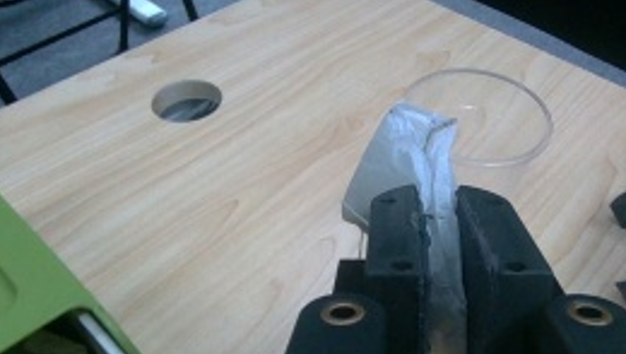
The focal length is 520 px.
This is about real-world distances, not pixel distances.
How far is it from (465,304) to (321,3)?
17.84 inches

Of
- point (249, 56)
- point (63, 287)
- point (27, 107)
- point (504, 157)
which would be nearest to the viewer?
point (63, 287)

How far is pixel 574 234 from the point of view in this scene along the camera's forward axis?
0.30 metres

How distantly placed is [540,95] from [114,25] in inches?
59.79

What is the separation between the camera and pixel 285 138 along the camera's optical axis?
37.2 cm

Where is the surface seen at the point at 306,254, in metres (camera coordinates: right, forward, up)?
(-0.003, 0.301, -0.044)

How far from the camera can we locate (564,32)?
4.327 ft

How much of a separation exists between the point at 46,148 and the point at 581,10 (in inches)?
50.48

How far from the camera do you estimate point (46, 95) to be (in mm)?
414

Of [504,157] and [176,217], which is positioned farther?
[176,217]

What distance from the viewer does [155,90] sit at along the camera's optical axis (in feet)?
1.36

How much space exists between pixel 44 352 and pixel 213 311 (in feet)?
0.31

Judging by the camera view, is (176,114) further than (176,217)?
Yes

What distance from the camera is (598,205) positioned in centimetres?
31.5

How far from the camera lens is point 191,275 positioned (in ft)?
0.97

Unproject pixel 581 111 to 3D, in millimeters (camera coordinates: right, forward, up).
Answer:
(207, 383, 51)

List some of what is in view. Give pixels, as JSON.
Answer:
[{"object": "clear glass cup", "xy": [480, 119]}, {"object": "silvery sachet", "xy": [412, 167]}]

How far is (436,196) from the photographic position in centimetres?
10.9
